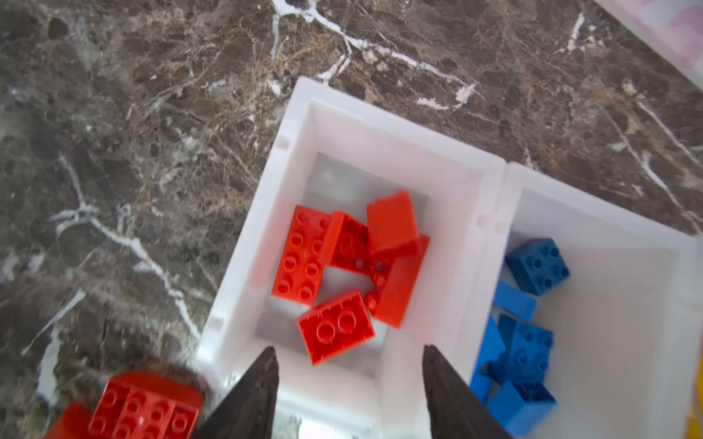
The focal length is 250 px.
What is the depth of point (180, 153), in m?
0.197
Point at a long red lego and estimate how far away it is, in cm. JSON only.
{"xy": [335, 326], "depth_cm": 17.7}
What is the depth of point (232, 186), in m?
0.199
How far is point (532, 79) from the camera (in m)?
0.228
